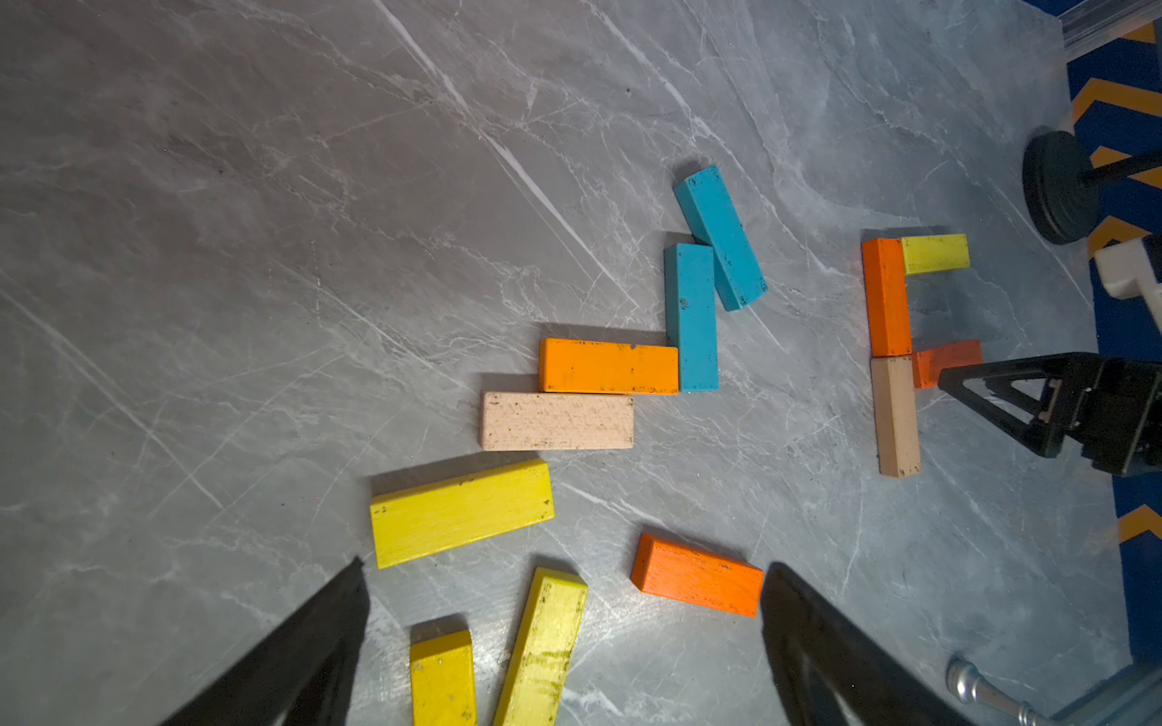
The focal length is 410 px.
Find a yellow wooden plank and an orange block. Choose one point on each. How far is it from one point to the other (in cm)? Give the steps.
Yellow wooden plank: pixel (442, 674), depth: about 19.6 cm
Orange block: pixel (684, 573), depth: about 24.5 cm
Difference across the image: about 13.2 cm
Depth difference = 24.5 - 19.6 = 4.9 cm
Straight-line distance = sqrt(difference across the image^2 + depth difference^2) = sqrt(13.2^2 + 4.9^2) = 14.1 cm
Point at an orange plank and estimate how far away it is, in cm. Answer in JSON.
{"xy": [889, 323], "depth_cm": 32.5}
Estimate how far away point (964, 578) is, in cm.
35.8
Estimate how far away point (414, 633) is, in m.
0.206
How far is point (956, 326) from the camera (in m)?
0.375
